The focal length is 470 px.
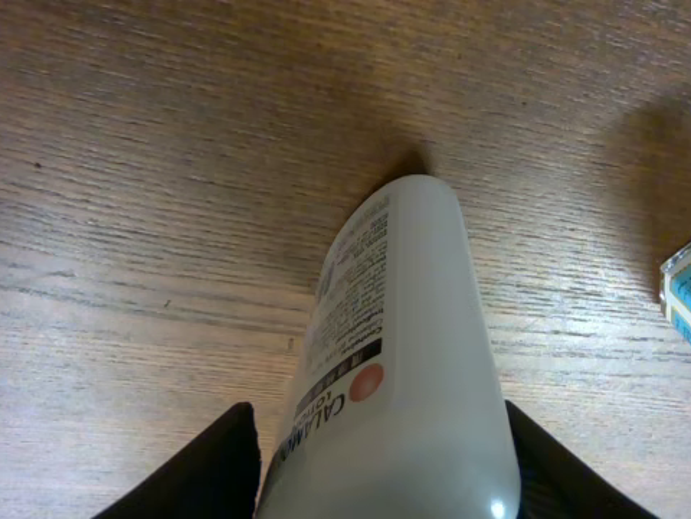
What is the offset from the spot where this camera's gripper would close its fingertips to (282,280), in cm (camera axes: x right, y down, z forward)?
(-2.6, -2.7, 6.5)

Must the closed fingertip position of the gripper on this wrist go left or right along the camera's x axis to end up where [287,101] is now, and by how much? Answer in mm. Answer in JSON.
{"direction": "left", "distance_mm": 21}

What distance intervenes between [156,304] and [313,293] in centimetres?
5.4

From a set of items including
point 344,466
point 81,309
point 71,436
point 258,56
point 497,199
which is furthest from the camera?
point 71,436

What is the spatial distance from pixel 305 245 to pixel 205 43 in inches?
2.51

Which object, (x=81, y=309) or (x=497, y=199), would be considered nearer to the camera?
(x=497, y=199)

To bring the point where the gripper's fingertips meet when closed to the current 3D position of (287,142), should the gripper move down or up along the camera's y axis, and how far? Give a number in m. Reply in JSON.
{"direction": "up", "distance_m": 0.067}

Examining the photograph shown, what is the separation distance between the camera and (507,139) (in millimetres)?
134

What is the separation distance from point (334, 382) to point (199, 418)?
0.138 meters

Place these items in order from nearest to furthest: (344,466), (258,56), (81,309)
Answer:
(344,466), (258,56), (81,309)

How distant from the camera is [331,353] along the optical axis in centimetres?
8.9

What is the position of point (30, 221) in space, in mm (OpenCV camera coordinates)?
(-94, -12, 146)

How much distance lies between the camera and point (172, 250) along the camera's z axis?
0.152 m

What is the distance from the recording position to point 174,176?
0.456ft

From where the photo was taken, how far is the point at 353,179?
0.140 meters

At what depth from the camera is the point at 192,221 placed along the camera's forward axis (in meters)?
0.147

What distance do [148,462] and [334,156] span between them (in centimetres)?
16.4

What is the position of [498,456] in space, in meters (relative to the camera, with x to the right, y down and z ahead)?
(0.023, 0.029, 0.068)

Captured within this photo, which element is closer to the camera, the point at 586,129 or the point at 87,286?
the point at 586,129

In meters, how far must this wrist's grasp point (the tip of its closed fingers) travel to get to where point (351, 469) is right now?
0.029

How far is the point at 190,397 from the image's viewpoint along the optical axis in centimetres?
19.0

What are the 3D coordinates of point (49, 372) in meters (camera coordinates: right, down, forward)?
(-0.110, 0.042, 0.180)

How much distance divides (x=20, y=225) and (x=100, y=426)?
94 millimetres

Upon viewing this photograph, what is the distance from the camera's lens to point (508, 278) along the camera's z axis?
0.162 m

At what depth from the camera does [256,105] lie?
128 millimetres

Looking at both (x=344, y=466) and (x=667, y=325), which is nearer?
(x=344, y=466)
